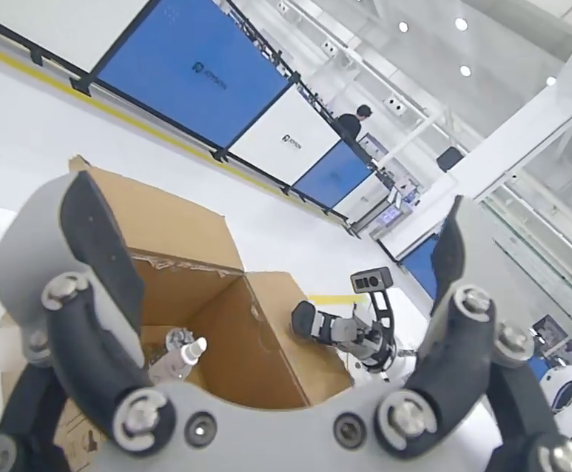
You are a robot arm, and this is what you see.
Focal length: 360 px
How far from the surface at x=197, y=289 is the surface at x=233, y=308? Approximately 7 cm
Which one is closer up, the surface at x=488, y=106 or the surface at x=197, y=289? The surface at x=197, y=289
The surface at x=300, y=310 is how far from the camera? Approximately 61 cm
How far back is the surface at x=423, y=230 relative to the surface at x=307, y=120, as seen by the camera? Approximately 358 cm
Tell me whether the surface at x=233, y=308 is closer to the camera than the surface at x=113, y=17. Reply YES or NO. YES
